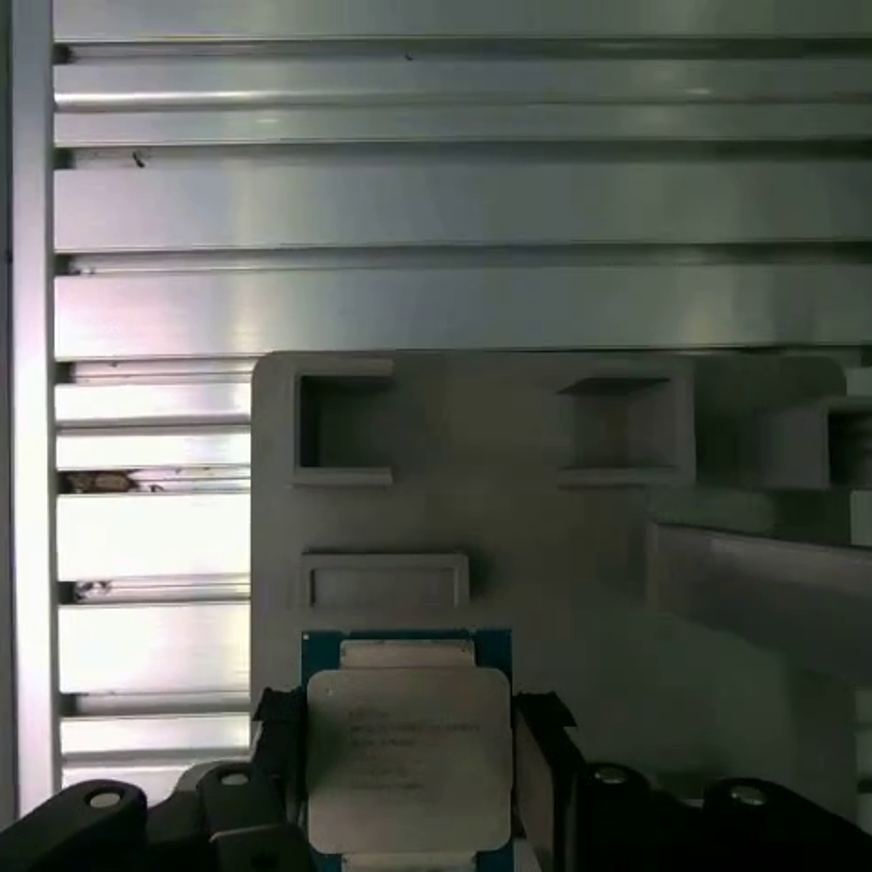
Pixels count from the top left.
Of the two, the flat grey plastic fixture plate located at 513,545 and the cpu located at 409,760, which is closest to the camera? The cpu
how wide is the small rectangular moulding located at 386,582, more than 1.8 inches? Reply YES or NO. NO
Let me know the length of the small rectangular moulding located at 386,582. 2.2 inches
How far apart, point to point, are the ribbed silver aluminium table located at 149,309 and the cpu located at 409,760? 7.3 inches
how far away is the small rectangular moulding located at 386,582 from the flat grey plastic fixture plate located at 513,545 1.9 inches
